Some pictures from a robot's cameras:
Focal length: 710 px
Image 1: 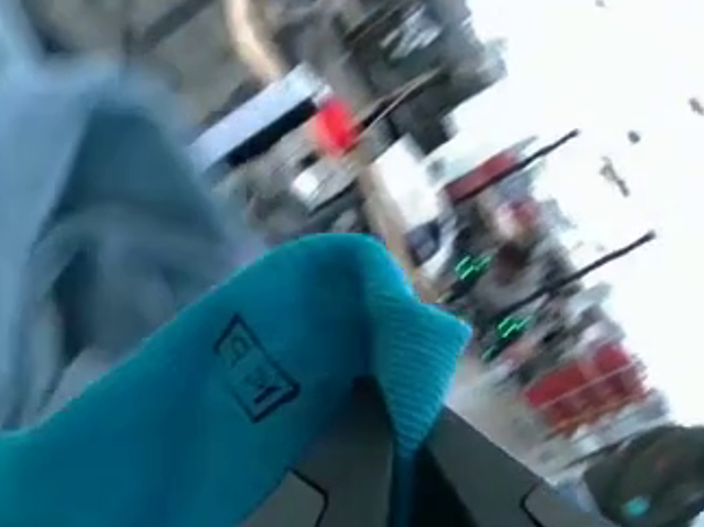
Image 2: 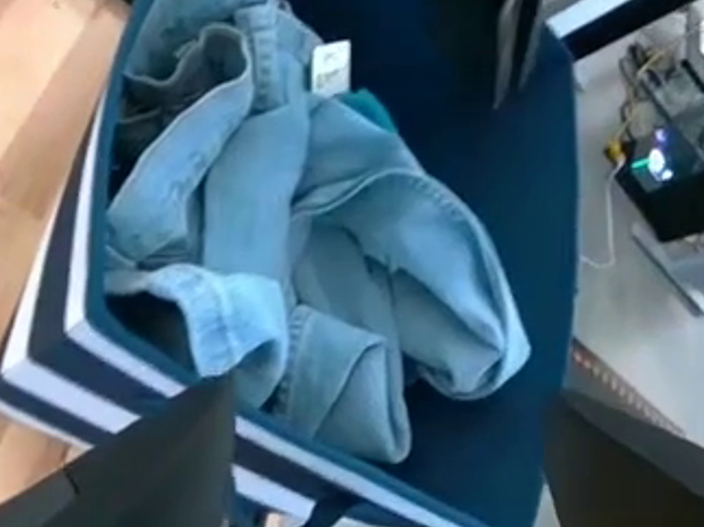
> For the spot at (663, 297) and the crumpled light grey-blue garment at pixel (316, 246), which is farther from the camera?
The spot at (663, 297)
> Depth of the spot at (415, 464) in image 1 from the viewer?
8.3 centimetres
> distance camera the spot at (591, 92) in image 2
355.1 centimetres
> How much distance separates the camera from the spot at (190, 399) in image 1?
11.6 centimetres
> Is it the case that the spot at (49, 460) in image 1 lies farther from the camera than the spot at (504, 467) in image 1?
Yes
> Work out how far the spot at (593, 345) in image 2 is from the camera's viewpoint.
286.8 centimetres
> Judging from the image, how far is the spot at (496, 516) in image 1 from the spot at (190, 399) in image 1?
6.5 centimetres
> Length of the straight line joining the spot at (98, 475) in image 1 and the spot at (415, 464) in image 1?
6.4 centimetres
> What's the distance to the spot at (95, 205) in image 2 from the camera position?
26.1 centimetres
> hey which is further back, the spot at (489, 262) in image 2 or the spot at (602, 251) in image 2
The spot at (602, 251) in image 2
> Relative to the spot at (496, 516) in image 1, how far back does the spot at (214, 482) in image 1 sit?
4.8 centimetres
